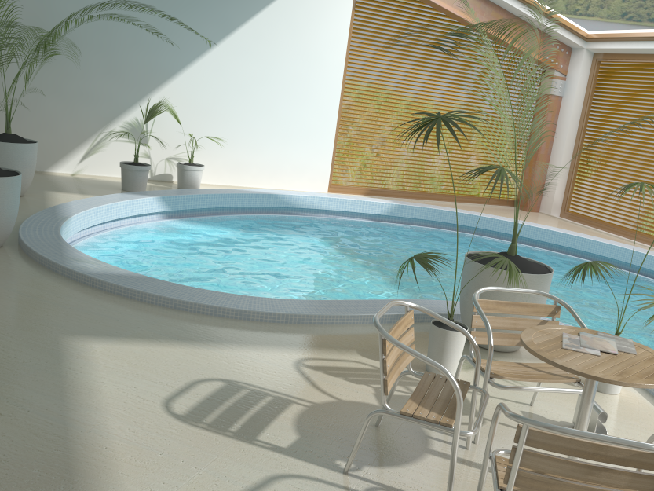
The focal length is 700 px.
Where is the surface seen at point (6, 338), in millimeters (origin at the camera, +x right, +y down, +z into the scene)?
(-1911, 559, 4209)

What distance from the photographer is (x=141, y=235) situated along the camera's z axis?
831cm

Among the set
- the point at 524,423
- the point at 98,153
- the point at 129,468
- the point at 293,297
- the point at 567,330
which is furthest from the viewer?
the point at 98,153

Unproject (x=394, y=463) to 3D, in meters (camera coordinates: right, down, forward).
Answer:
(0.33, 1.05, 3.35)

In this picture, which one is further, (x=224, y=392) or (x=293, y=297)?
(x=293, y=297)

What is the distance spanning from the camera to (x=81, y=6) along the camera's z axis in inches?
383

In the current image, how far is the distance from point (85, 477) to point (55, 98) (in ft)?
26.6

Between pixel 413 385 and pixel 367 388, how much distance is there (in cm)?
32

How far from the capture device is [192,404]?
3.68 meters

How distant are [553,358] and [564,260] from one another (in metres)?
7.77

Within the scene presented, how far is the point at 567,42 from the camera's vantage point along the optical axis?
40.5ft

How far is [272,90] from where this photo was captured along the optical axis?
11.0 meters

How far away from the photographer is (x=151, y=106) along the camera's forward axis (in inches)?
410

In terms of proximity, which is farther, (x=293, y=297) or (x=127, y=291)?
(x=293, y=297)

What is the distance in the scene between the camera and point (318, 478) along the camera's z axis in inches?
124

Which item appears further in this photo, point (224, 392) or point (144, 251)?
point (144, 251)

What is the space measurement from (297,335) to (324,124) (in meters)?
7.10

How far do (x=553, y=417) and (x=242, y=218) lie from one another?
6.68m

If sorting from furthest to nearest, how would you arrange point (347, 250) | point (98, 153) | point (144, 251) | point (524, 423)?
1. point (98, 153)
2. point (347, 250)
3. point (144, 251)
4. point (524, 423)

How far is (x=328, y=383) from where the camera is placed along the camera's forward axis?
417cm

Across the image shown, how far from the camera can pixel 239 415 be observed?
3632 mm

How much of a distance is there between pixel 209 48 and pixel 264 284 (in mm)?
5017

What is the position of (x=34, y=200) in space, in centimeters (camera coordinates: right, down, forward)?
(-339, -52, 817)
